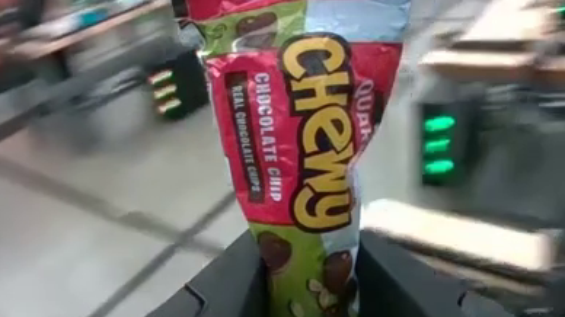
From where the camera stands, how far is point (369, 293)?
0.09 metres

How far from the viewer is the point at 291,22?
83 mm

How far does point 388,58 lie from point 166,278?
2.31 m

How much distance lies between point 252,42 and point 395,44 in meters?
0.03

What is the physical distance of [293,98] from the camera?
8.3 centimetres

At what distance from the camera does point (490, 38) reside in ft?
5.69

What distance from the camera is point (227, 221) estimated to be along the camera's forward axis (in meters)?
2.54

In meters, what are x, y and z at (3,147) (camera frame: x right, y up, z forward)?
(-2.299, 0.090, 3.827)

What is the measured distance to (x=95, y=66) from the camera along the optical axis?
3889 mm

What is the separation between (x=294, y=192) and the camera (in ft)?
0.28

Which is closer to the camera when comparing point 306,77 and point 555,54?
point 306,77

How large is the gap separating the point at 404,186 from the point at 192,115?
196.8cm

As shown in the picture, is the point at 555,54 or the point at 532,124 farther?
the point at 532,124

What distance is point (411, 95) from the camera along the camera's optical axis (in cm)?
340.1

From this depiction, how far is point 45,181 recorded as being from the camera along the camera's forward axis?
10.672 ft

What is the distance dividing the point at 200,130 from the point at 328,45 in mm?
3566

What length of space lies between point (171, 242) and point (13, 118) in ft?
8.74

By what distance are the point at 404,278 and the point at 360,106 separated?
31 millimetres

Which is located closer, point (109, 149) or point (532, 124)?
point (532, 124)

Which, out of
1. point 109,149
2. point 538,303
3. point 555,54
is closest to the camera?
point 538,303

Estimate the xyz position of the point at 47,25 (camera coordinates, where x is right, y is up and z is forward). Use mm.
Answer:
(-1532, 868, 3053)

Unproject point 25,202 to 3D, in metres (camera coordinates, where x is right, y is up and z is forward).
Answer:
(-1.689, -0.292, 3.046)

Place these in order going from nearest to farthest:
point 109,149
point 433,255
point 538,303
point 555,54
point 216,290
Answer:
point 216,290
point 538,303
point 433,255
point 555,54
point 109,149
